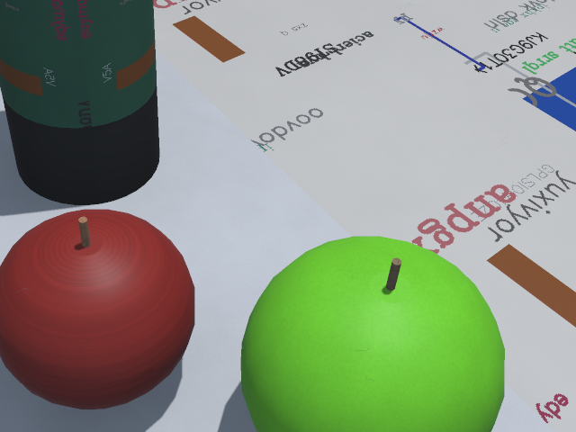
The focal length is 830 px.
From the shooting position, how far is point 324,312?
0.218m

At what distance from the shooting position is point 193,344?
291 millimetres

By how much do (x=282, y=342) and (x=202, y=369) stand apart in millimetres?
71

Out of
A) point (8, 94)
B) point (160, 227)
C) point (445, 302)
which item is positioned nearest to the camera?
point (445, 302)

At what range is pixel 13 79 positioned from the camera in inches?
11.77

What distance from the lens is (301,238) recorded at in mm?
331

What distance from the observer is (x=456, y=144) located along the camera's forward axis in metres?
0.382

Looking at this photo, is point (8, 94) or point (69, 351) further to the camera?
point (8, 94)

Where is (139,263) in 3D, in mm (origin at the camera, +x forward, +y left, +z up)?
(243, 44, -14)

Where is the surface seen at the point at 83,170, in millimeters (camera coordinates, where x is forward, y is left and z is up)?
(322, 80, 18)

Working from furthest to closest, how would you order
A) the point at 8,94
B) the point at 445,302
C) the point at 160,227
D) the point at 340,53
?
1. the point at 340,53
2. the point at 160,227
3. the point at 8,94
4. the point at 445,302

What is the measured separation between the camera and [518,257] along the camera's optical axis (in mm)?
333

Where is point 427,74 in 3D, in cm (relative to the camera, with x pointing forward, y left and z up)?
(42.0, -7.1, 7.2)

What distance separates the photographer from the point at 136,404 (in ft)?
0.893

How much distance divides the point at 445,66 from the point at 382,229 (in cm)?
12.8

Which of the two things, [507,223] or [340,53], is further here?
[340,53]

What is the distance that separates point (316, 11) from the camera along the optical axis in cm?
45.5

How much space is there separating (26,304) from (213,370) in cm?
7.5

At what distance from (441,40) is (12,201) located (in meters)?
0.240

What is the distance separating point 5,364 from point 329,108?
204mm

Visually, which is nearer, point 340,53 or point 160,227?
point 160,227

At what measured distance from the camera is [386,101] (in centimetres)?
40.1

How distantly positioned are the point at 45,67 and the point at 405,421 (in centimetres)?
17.3
